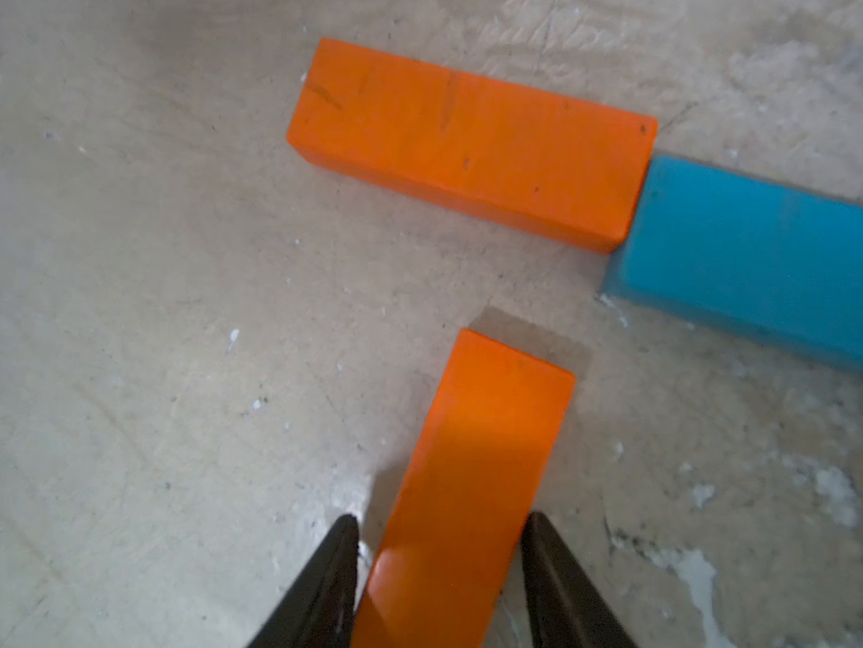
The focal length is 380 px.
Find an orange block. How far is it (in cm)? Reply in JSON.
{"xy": [529, 158], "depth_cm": 9.2}
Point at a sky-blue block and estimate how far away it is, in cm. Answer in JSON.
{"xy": [859, 286], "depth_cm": 8.0}
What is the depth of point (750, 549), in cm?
9.1
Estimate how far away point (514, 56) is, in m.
0.111
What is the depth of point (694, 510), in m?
0.094
